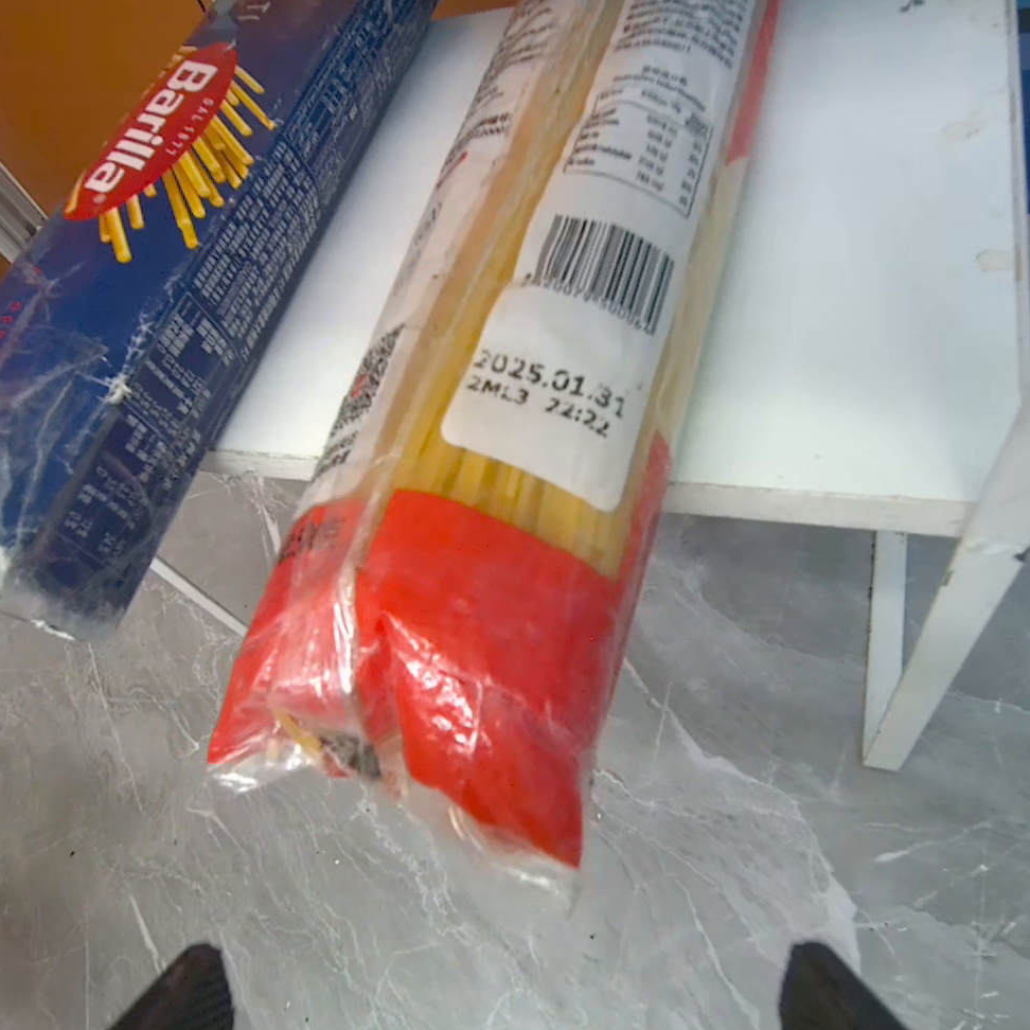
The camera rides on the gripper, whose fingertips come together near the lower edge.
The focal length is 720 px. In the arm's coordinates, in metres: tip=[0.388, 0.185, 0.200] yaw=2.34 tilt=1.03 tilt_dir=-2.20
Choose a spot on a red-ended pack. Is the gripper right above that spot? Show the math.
Red-ended pack: at (479, 617)
Going straight down, the gripper lands at: (656, 1006)
Offset right in the image ≈ -0.002 m
Offset up in the image ≈ 0.048 m
Image right, in the arm's axes = (cos(yaw), sin(yaw)) = (cos(2.34), sin(2.34)) = (-0.696, 0.718)
Image up, in the arm's axes = (-sin(yaw), cos(yaw)) = (-0.718, -0.696)
Move = offset right · image right + offset up · image up = -0.002 · (-0.696, 0.718) + 0.048 · (-0.718, -0.696) = (-0.033, -0.035) m
New position = tip + move = (0.388, 0.185) + (-0.033, -0.035) = (0.355, 0.150) m
Length of the move = √((-0.033)² + (-0.035)²) = 0.048 m
Lined up (within 0.02 m)? 0.048 ≥ 0.02, so no
